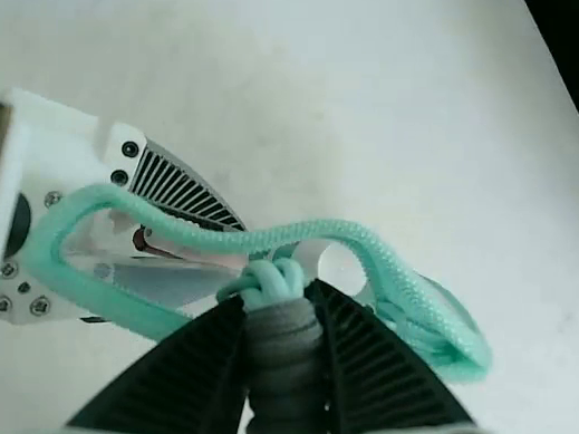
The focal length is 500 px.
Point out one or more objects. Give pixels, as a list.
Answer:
- grey knotted pull cord (282, 362)

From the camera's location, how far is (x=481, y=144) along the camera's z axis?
0.365 meters

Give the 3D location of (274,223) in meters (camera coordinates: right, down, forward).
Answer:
(-0.009, 0.004, 0.323)

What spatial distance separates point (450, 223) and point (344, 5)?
169 millimetres

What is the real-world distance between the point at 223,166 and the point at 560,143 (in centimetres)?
25.8

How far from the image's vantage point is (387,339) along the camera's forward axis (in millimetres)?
107

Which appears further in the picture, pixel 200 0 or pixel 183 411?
pixel 200 0

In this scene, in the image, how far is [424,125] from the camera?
35.5cm

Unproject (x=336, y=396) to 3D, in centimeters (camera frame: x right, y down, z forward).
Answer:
(0.9, 3.3, 9.2)

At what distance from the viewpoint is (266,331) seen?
11.1 centimetres

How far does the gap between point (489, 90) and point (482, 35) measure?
0.043 m

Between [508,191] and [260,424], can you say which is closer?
[260,424]

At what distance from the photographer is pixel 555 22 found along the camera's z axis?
388mm

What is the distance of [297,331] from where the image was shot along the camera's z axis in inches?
4.34

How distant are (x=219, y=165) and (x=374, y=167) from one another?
0.346 ft

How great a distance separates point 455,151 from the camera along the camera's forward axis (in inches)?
14.14

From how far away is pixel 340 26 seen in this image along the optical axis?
1.134 ft
